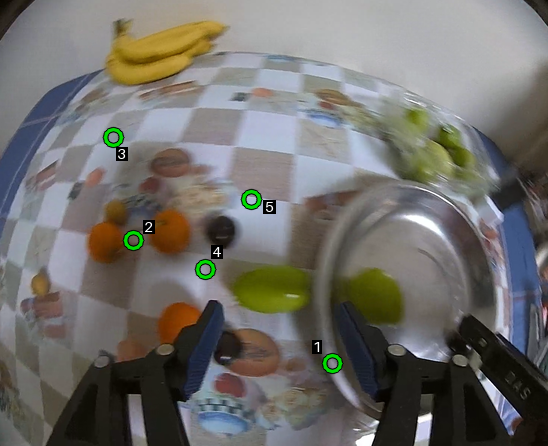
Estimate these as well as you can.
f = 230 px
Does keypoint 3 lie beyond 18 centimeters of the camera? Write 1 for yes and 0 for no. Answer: 1
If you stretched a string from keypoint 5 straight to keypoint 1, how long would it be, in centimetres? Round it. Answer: 16 centimeters
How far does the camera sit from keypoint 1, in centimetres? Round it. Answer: 14 centimeters
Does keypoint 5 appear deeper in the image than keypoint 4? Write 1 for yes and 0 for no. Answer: 1
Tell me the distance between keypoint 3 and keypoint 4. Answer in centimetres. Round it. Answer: 23 centimeters
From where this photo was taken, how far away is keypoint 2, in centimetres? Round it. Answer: 19 centimeters
